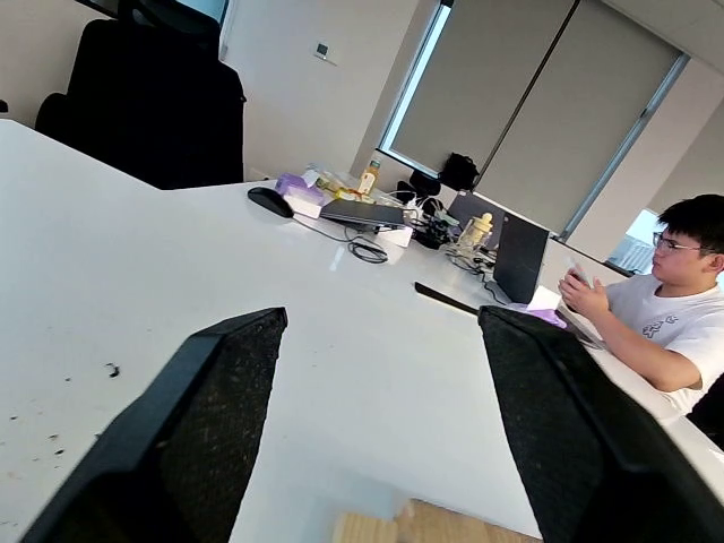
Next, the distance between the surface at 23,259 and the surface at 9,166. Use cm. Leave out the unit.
21.9
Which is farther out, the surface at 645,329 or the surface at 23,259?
surface at 645,329
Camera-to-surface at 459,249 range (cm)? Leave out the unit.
129.2
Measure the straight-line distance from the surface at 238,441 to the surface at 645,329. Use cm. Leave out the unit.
129.0
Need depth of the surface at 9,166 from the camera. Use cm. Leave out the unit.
40.0
